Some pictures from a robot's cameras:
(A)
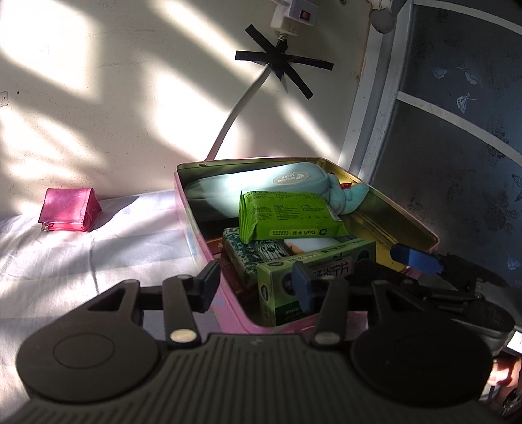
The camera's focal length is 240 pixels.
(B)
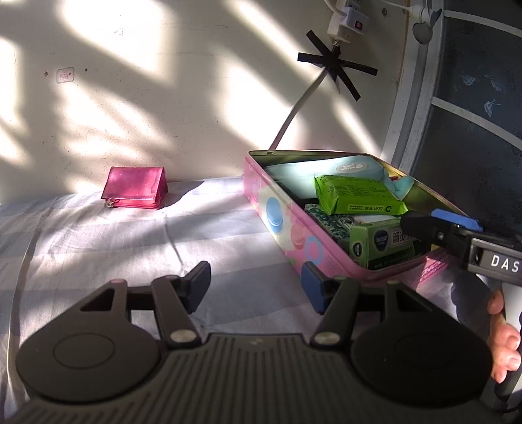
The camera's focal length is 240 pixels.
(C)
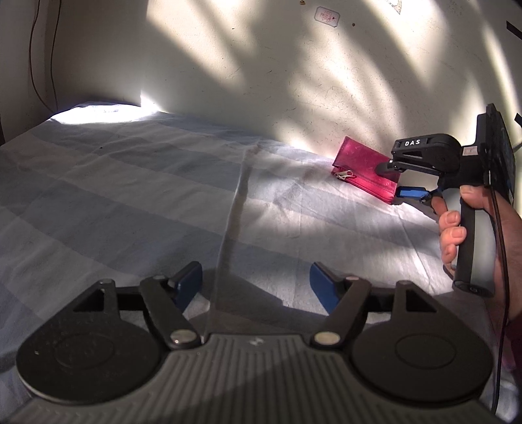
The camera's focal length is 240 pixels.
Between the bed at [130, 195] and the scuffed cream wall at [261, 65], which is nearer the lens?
The bed, I think.
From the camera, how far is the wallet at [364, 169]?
Close to 0.308m.
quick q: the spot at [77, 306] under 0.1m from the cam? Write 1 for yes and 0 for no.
1
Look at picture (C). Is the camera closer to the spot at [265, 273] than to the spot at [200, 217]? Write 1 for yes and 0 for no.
1
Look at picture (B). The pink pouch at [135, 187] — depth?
About 0.340m.
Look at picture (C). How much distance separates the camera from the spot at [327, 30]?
0.262m or so.
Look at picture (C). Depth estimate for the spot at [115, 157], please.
About 0.241m from the camera.
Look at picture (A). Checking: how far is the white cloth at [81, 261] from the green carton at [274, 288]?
It comes to 0.245m.
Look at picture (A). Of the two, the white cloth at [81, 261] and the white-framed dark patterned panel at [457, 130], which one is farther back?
The white-framed dark patterned panel is the more distant one.
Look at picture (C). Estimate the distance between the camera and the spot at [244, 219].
That's 0.213m.
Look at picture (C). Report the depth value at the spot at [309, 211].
0.243m, roughly.
